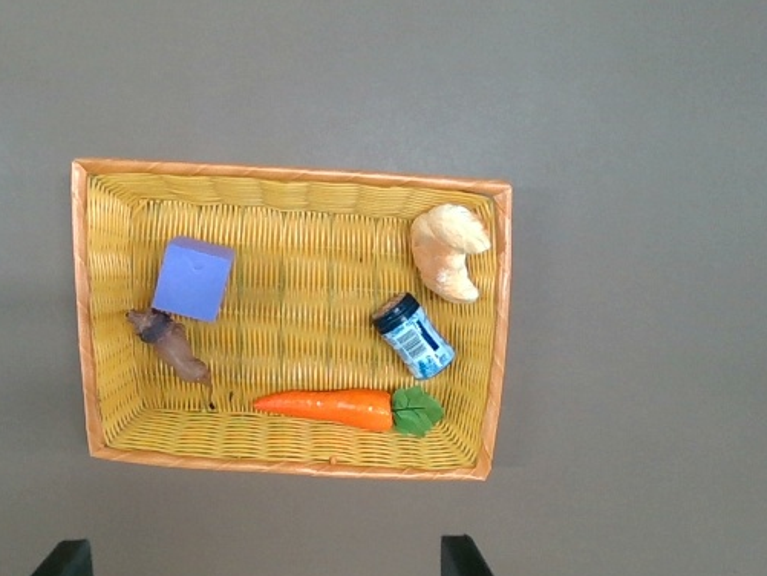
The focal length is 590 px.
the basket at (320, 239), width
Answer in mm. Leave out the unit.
392
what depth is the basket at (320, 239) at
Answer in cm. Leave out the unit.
58.8
